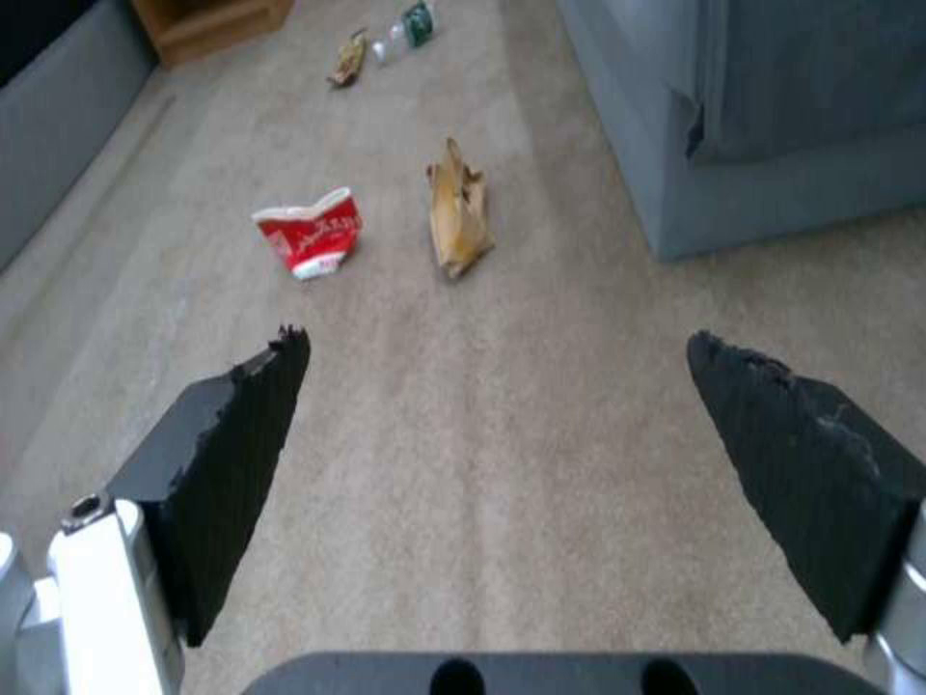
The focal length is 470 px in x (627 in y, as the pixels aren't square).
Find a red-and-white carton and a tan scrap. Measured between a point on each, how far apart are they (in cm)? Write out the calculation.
Red-and-white carton: at (311, 233), depth ≈ 71.2 cm
Tan scrap: at (456, 207), depth ≈ 65.1 cm
Gap in the image plane ≈ 22.3 cm
Depth gap = 71.2 - 65.1 = 6.1 cm
Distance = sqrt(gap in the image plane^2 + depth gap^2) = sqrt(22.3^2 + 6.1^2) = 23.1 cm
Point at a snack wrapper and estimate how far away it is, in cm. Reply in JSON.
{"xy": [350, 59], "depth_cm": 117.4}
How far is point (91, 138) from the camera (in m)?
1.241
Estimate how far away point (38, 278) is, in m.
0.947
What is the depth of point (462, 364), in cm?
56.8
